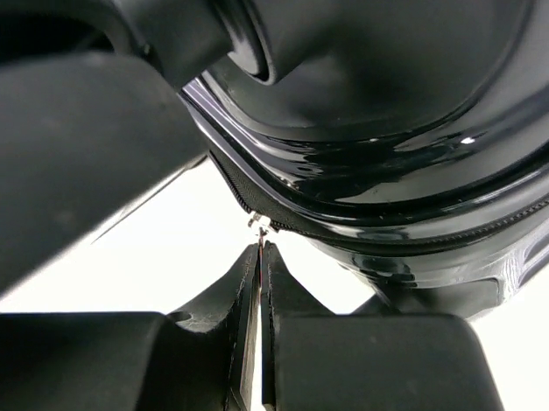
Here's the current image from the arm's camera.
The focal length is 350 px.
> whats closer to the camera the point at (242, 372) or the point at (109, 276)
the point at (242, 372)
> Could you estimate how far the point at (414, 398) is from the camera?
2.9 cm
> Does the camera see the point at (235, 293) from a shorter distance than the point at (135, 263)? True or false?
true
